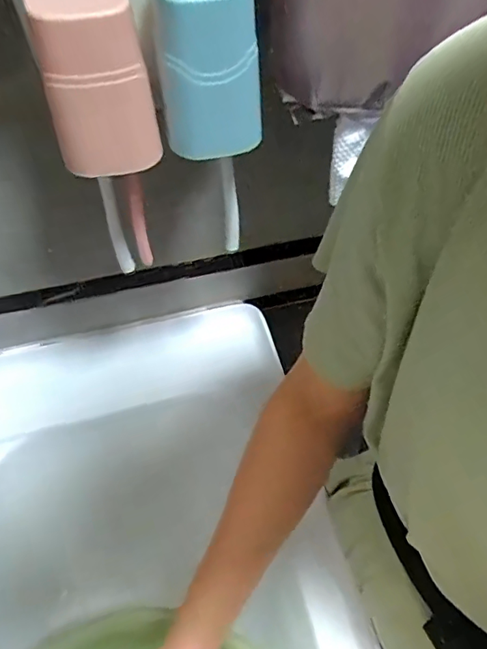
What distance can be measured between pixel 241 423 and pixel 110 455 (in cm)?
17.7

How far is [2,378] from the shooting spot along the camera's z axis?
656mm

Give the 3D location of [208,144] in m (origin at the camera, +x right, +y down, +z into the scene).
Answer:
(-0.023, -0.120, 0.349)

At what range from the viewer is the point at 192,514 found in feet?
2.269

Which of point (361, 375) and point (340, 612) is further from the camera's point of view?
point (340, 612)

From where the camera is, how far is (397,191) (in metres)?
0.240

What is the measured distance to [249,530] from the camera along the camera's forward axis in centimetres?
38.5

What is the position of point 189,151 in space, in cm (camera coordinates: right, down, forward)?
(-3.6, -11.6, 35.3)

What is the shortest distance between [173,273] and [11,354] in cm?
24.0

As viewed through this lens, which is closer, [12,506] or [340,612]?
[340,612]

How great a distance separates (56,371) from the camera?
2.173 feet

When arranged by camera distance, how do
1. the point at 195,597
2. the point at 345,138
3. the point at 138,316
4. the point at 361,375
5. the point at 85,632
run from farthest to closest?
1. the point at 138,316
2. the point at 85,632
3. the point at 345,138
4. the point at 195,597
5. the point at 361,375

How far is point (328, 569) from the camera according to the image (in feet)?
1.782

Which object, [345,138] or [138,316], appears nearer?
[345,138]

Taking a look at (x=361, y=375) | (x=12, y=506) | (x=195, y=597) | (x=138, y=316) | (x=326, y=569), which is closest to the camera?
(x=361, y=375)

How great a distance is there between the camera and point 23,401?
640 mm

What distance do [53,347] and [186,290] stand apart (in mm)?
190

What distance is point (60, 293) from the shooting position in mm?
613

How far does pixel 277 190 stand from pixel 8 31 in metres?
0.313

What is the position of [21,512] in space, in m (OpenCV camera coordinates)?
(-0.265, 0.225, 0.605)

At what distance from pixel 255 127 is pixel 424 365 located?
0.199 metres

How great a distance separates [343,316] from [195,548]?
1.632 ft

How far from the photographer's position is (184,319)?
69.7 centimetres
